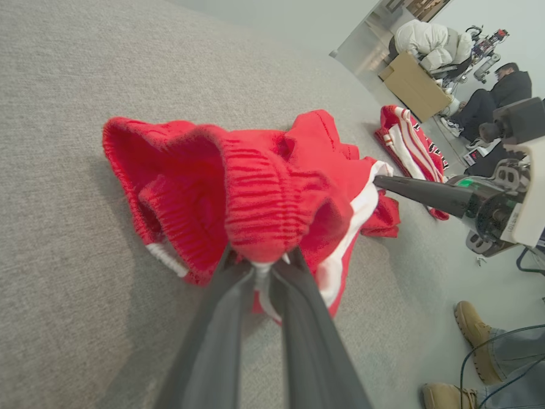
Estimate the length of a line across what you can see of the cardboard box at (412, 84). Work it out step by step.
Real size ~ 58.6 cm
Endpoints: (391, 63), (439, 111)
Size in pixels = sqrt((439 - 391)**2 + (111 - 63)**2) = 68 px
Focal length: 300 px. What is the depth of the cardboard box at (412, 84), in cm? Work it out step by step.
Depth = focal length * real size / size in pixels = 300 * 58.6 / 68 = 258.5 cm
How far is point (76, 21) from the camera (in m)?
0.215
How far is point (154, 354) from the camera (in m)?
0.133
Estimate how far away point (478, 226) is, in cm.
24.6
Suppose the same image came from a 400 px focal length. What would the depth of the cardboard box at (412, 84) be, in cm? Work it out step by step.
Depth = focal length * real size / size in pixels = 400 * 58.6 / 68 = 344.7 cm
